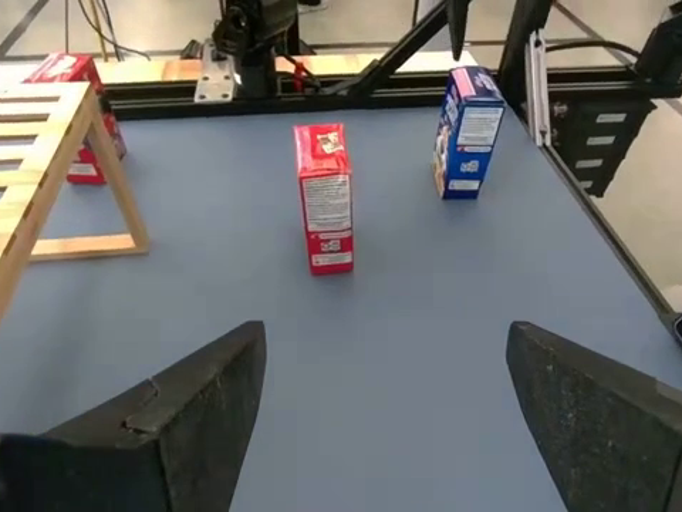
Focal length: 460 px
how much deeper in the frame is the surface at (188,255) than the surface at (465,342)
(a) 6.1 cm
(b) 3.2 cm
a
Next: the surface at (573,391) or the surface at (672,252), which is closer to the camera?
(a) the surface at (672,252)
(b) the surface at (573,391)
b
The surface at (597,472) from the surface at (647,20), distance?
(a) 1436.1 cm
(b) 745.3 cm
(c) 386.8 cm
c
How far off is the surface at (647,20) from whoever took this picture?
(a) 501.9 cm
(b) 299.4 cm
b
